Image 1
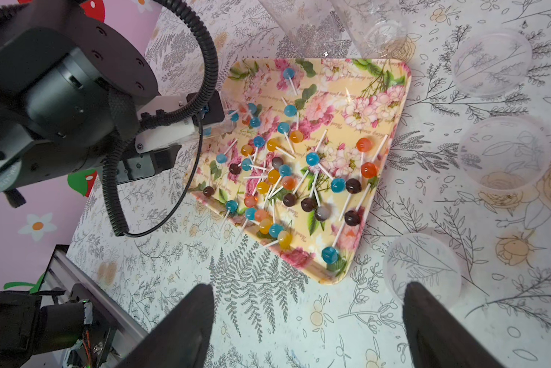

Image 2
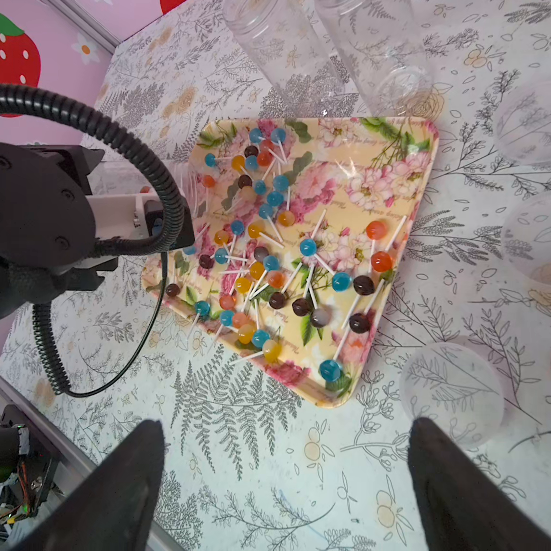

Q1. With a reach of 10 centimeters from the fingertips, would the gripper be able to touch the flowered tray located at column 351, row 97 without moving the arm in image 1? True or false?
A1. False

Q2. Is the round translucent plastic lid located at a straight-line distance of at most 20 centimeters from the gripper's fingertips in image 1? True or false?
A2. False

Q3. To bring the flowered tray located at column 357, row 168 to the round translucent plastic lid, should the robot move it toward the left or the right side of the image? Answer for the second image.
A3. Right

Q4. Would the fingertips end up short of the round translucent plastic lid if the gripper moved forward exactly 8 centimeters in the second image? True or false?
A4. True

